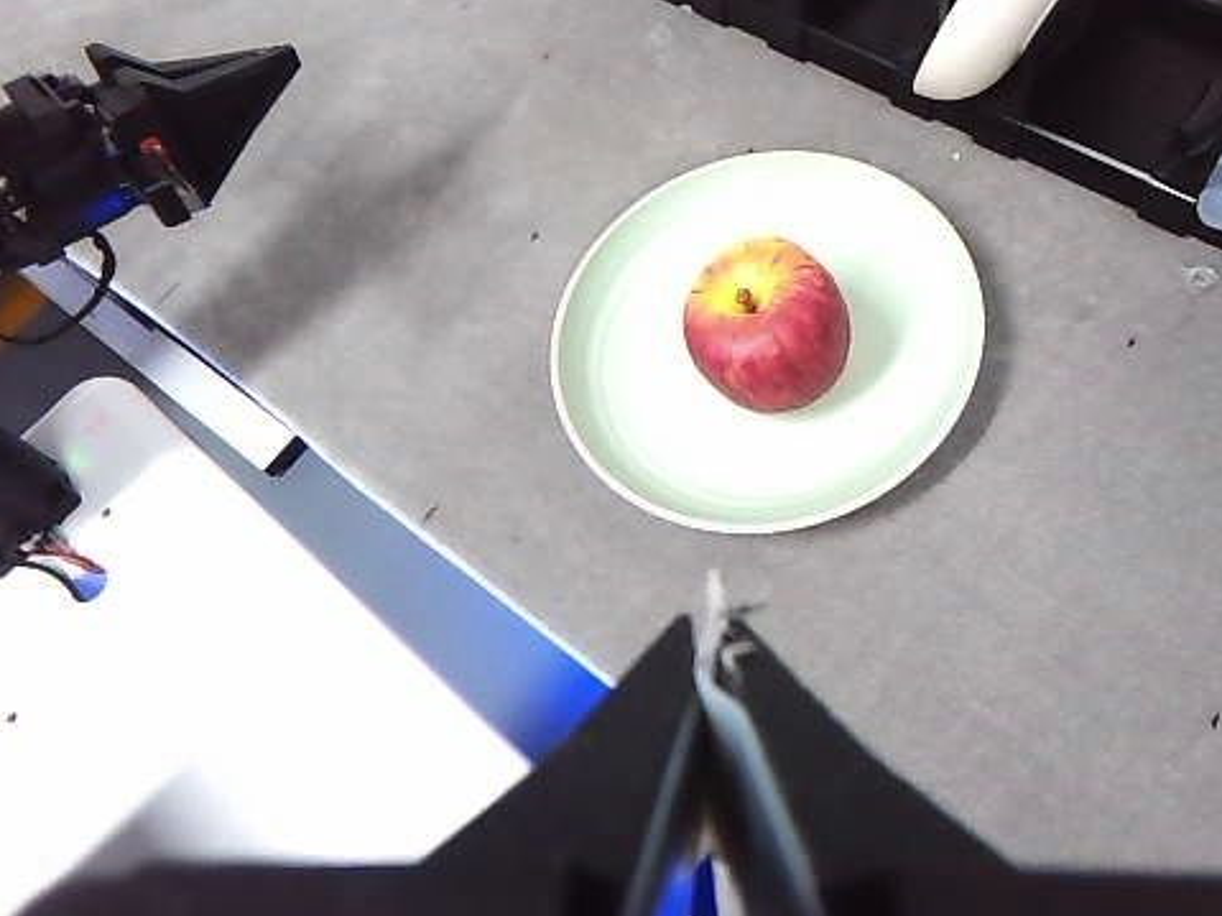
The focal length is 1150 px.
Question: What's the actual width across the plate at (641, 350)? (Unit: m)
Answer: 0.200 m

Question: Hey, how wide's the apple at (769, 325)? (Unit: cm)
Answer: 7.5 cm

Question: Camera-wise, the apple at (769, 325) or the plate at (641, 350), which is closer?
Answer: the apple

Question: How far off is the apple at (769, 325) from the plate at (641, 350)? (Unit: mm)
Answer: 99 mm

